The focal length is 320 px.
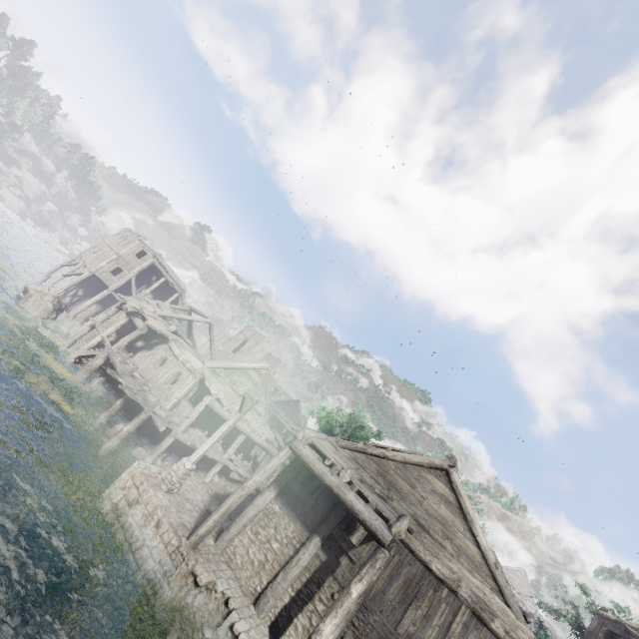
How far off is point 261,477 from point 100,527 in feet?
17.3

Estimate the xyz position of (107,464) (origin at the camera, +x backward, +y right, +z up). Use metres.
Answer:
(-13.92, -9.24, -6.33)

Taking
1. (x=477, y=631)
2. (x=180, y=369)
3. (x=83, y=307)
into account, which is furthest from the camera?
(x=83, y=307)

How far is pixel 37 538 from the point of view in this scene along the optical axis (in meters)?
8.29

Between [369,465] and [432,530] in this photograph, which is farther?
[369,465]

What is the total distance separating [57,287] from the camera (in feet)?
121

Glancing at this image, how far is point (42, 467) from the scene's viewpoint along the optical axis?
1068 cm

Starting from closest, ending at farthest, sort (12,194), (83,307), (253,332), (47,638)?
(47,638)
(83,307)
(253,332)
(12,194)

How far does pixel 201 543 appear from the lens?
1154 cm

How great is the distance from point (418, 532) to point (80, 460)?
1337cm

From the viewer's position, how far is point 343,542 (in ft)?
38.7

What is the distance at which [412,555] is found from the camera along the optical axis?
11.3 meters

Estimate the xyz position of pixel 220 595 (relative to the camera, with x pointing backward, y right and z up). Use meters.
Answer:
(-10.41, -3.24, -8.99)

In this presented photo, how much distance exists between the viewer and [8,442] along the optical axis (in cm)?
1019

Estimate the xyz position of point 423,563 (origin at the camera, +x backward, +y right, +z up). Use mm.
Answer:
(-11109, 3628, -8488)

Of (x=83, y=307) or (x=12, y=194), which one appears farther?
(x=12, y=194)

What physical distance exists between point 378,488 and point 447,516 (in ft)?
8.47

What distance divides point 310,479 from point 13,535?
10595mm

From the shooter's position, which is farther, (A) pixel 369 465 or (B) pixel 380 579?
(A) pixel 369 465

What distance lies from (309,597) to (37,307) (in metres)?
26.1

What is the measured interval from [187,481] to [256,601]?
18.9ft

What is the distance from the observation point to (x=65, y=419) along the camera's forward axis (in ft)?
47.1

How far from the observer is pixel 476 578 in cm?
1067
